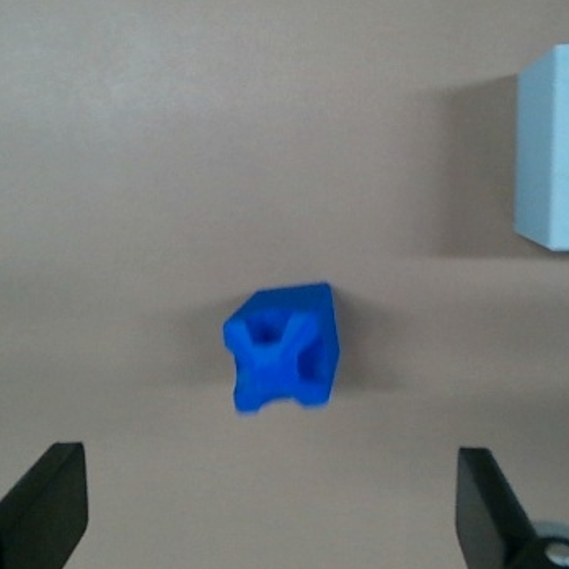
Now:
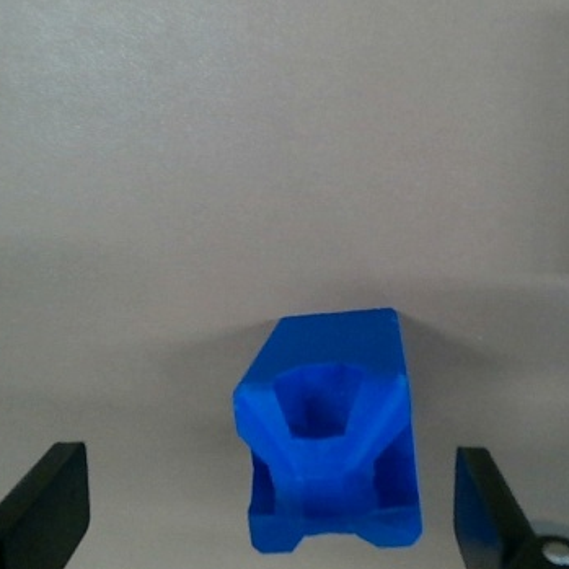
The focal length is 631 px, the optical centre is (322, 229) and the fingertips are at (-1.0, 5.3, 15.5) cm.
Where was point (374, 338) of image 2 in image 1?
[314, 299]
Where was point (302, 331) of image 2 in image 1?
[269, 298]
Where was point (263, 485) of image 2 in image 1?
[242, 378]
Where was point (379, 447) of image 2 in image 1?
[301, 347]
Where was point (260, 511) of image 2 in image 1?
[239, 390]
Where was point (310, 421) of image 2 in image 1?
[266, 339]
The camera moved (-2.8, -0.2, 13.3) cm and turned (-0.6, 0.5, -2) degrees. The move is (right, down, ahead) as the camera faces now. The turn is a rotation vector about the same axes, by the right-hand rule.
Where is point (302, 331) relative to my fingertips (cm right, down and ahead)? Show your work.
Match in image 1: (269, 298)
Lens distortion: small
Corrected for the turn = (269, 298) rotated by (0.6, -0.5, 2) degrees = (261, 289)
Parallax in y = 289 - 331 = -42 px
Pixels from centre = 289 - 229 = 60 px
Depth = (focal length * move down - pixels from centre * move ahead) / parallax = (631 * (-0.2) - 60 * 13.3) / (-42) = (-126.2 - 798) / (-42) = -924.2 / (-42) = 22.0 cm
Right of the camera = (x - centre x) * depth / focal length = (302 - 322) * 22.0 / 631 = -0.7 cm
Down from the camera = (y - centre y) * depth / focal length = (331 - 229) * 22.0 / 631 = 3.6 cm
From the fingertips = (right, down, depth) - fingertips = (-0.7, 3.6, 22.0) - (-1.0, 5.3, 15.5) = (0.3, -1.7, 6.5) cm
Between the fingers? no
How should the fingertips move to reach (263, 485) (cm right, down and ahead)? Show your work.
Match in image 1: (242, 378)
Lens distortion: small
Corrected for the turn = (242, 378) rotated by (0.6, -0.5, 2) degrees = (232, 368)
Parallax in y = 368 - 485 = -117 px
Pixels from centre = 368 - 229 = 139 px
Depth = (focal length * move down - pixels from centre * move ahead) / parallax = (631 * (-0.2) - 139 * 13.3) / (-117) = (-126.2 - 1848.7) / (-117) = -1974.9 / (-117) = 16.9 cm
Right of the camera = (x - centre x) * depth / focal length = (263 - 322) * 16.9 / 631 = -1.6 cm
Down from the camera = (y - centre y) * depth / focal length = (485 - 229) * 16.9 / 631 = 6.9 cm
From the fingertips = (right, down, depth) - fingertips = (-1.6, 6.9, 16.9) - (-1.0, 5.3, 15.5) = (-0.6, 1.6, 1.4) cm
Between the fingers? maybe
